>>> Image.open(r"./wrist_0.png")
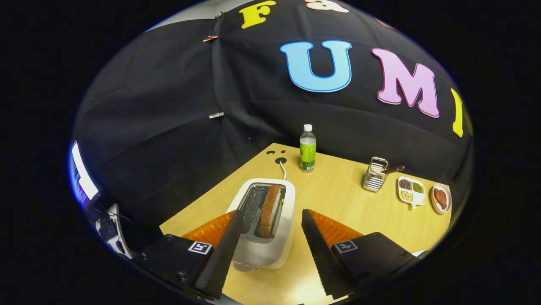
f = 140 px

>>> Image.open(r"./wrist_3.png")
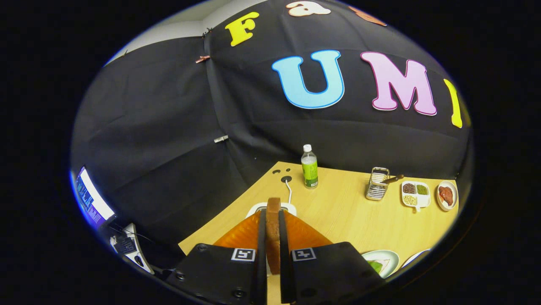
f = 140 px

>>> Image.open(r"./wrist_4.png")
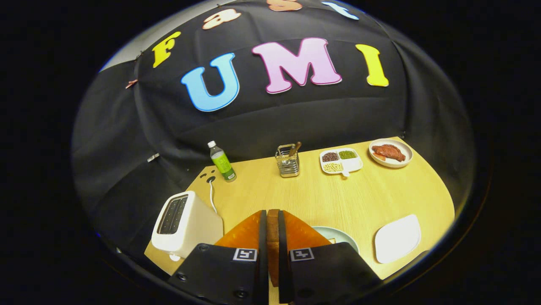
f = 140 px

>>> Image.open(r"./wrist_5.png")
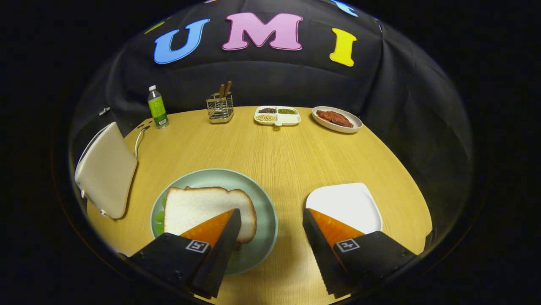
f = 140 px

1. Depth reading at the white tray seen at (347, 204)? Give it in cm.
21.4 cm
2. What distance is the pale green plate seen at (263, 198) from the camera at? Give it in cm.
20.2 cm
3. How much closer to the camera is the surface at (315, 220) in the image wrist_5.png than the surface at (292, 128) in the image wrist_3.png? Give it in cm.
59.4 cm
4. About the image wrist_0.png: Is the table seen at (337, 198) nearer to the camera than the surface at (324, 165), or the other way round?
the table seen at (337, 198)
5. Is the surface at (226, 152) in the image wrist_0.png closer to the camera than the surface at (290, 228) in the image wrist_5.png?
no
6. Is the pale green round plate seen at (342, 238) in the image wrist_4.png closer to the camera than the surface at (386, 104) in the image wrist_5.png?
yes
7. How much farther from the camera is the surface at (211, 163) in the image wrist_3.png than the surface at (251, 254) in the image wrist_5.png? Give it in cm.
71.3 cm
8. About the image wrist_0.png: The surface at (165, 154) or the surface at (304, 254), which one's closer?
the surface at (304, 254)
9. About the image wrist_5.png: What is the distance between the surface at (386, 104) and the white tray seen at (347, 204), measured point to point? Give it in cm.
77.0 cm
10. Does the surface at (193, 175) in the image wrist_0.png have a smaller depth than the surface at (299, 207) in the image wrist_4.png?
no
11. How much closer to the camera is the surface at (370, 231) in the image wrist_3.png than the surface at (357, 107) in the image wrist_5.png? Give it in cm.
37.7 cm
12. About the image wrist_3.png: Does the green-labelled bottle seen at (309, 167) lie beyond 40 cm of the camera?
yes
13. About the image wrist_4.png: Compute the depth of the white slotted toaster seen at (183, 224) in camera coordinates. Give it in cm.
20.1 cm
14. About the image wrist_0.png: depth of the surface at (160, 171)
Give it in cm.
59.5 cm
